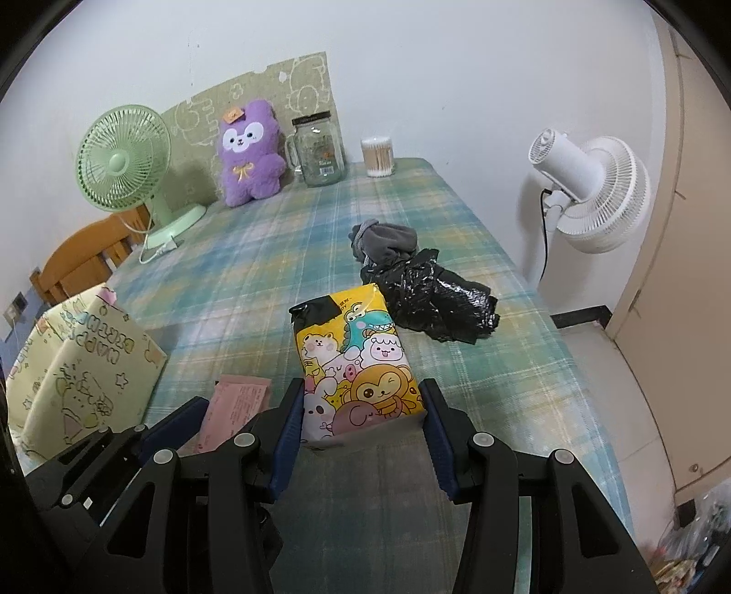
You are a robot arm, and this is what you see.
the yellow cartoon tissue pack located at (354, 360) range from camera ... 11.4 cm
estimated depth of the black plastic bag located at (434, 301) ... 18.1 cm
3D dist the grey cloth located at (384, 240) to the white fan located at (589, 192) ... 50.1 cm
